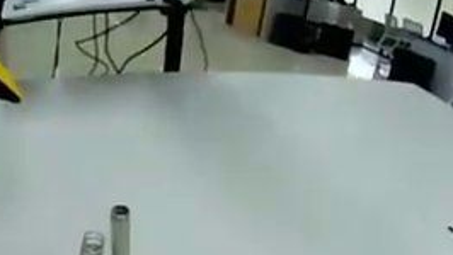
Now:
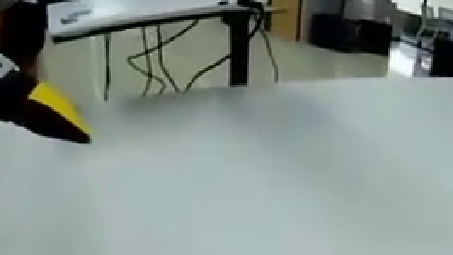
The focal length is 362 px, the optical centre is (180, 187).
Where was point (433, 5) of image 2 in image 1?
[398, 16]
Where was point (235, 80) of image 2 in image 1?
[169, 68]
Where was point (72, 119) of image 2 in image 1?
[12, 88]
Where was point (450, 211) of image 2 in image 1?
[329, 185]
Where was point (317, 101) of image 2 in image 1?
[240, 91]
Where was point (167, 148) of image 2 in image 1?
[90, 119]
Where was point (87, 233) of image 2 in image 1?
[13, 177]
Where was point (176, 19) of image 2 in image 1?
[108, 11]
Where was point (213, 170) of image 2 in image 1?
[122, 137]
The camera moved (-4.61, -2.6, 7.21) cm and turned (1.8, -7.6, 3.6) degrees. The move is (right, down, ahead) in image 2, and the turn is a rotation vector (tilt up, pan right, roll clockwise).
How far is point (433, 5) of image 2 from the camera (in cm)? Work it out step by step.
Match in image 1: (398, 16)
Lens distortion: too large to triangulate
Depth by eye ≈ 398.7 cm
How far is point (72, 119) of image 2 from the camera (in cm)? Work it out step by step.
Match in image 1: (12, 88)
Lens distortion: too large to triangulate
Depth by eye ≈ 21.1 cm
